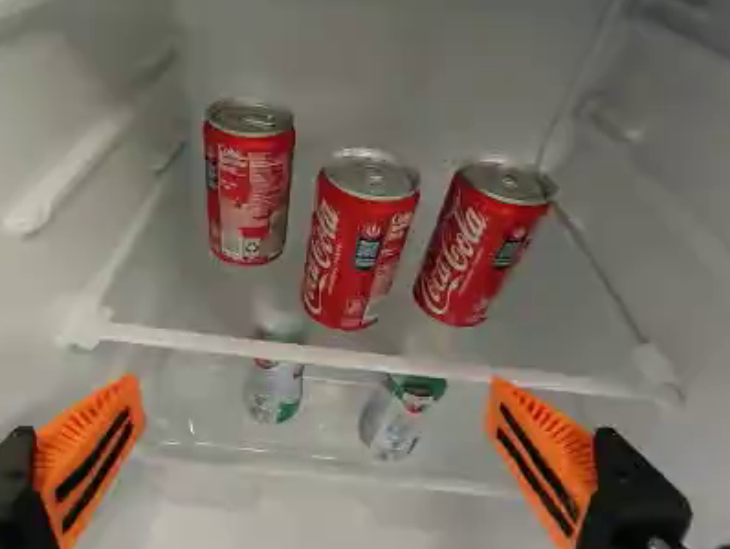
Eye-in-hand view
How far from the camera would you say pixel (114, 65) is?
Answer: Roughly 277 millimetres
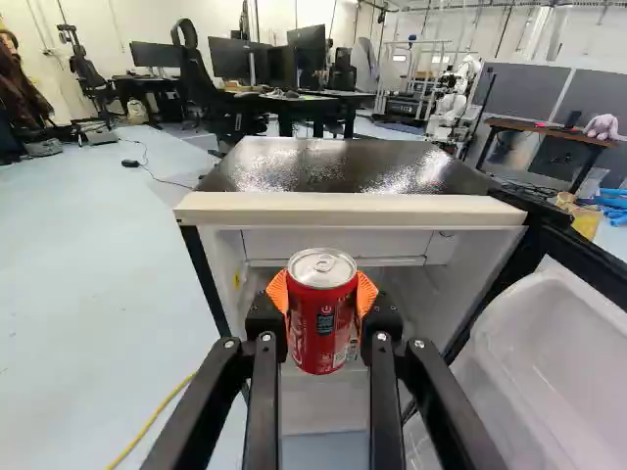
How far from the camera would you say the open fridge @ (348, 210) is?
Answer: Roughly 281 millimetres
